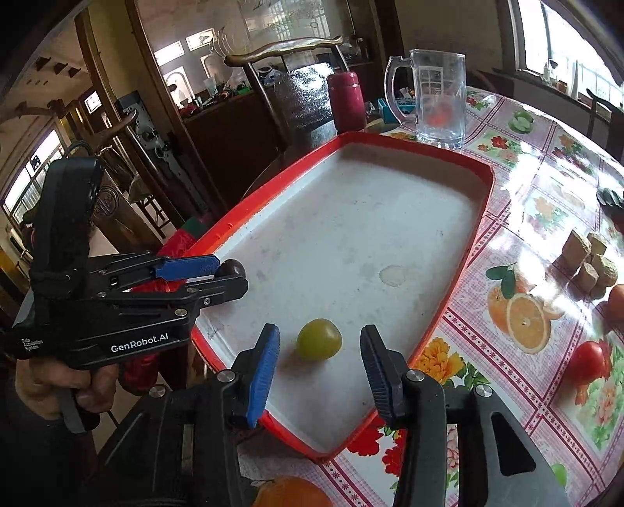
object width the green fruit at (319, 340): 27 millimetres.
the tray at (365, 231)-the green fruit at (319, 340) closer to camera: The green fruit.
